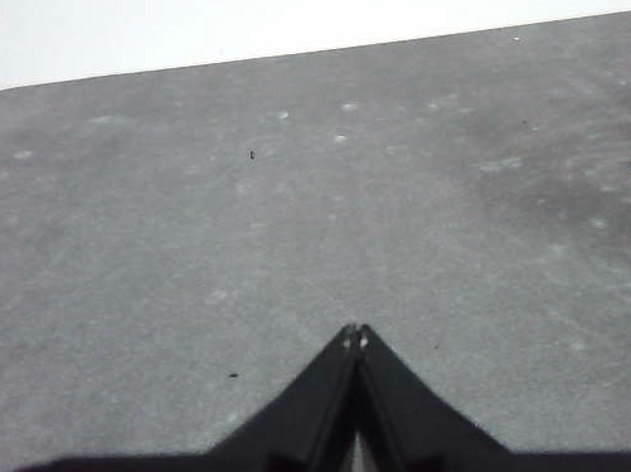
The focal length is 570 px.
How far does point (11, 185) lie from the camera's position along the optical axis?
0.478 metres

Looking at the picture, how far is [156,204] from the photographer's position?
426 millimetres

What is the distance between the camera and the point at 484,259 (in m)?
0.329

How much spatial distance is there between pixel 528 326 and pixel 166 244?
9.03 inches

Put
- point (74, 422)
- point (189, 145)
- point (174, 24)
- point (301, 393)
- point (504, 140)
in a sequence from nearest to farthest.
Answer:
point (301, 393)
point (74, 422)
point (504, 140)
point (189, 145)
point (174, 24)

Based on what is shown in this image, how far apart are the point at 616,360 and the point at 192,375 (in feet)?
0.661

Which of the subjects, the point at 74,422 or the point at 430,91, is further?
the point at 430,91

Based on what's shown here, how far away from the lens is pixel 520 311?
0.292 meters

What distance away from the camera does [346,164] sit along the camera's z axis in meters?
0.446

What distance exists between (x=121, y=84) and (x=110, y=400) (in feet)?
1.561

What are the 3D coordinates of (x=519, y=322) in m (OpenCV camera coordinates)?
(0.104, 0.044, 0.285)

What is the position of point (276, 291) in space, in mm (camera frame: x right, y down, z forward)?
(-22, 32, 330)

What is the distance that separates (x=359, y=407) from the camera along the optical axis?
0.368ft

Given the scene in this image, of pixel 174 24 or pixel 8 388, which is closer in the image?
pixel 8 388

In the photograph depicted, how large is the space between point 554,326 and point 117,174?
0.352m

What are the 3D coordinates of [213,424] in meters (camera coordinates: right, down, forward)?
(-0.045, 0.084, 0.260)

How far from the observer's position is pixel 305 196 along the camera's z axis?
411mm

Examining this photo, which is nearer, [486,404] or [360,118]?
[486,404]

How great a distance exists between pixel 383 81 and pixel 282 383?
1.296 ft

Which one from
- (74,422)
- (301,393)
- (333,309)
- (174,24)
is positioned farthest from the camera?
(174,24)

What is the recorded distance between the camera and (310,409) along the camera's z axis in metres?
0.092

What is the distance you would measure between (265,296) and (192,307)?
41 millimetres

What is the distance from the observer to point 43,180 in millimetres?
478
